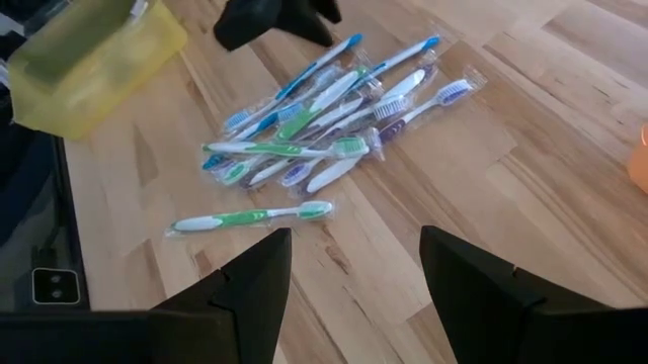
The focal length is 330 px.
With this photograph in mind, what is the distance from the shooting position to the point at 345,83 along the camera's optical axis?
13.43 inches

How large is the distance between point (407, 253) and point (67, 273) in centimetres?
36.5

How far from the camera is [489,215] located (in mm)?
254

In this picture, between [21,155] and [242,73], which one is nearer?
[242,73]

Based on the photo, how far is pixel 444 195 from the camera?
271 millimetres

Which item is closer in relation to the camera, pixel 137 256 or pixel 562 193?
pixel 562 193

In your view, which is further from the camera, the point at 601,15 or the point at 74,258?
the point at 74,258

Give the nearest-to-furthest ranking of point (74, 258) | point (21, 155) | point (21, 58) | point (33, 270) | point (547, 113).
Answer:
1. point (547, 113)
2. point (33, 270)
3. point (74, 258)
4. point (21, 58)
5. point (21, 155)

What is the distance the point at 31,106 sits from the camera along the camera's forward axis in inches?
17.57

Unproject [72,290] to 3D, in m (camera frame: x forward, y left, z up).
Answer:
(0.347, 0.276, -0.117)

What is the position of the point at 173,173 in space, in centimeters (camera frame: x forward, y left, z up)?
(38.8, 18.5, 1.0)

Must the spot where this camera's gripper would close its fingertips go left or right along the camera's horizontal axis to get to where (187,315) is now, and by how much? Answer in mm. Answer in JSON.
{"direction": "left", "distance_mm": 30}

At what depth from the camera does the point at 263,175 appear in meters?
0.336

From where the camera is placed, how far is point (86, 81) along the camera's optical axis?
44.4cm

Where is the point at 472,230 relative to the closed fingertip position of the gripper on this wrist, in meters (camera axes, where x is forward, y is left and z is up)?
(0.145, -0.100, -0.019)

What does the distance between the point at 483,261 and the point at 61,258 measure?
1.525 ft

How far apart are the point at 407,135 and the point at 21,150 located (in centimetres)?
125.3

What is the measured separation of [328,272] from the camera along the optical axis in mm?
281

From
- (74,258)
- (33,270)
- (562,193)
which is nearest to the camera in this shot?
(562,193)

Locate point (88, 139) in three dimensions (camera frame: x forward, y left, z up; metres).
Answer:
(0.474, 0.353, 0.063)

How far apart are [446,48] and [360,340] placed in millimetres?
280

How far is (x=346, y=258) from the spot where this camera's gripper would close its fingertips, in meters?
0.177

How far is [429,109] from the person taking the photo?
305 mm

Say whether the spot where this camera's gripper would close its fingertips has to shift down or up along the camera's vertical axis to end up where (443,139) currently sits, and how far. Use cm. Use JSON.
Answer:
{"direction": "up", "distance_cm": 5.6}

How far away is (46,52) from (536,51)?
2.283 ft

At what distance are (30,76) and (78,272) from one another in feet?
1.162

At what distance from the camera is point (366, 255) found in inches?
10.84
